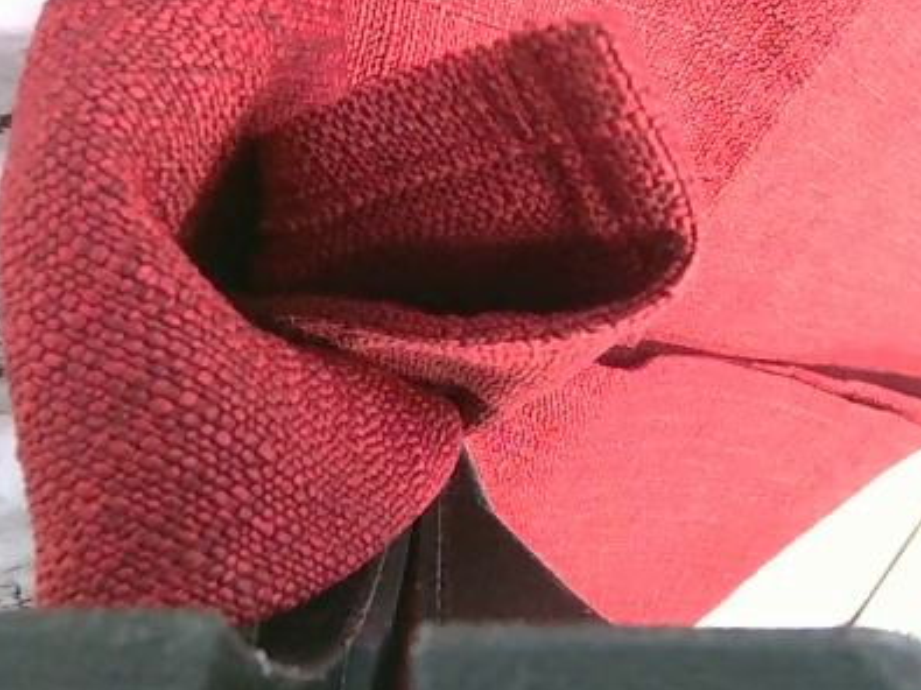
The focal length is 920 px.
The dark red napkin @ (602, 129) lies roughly 8 cm from the fingertips.
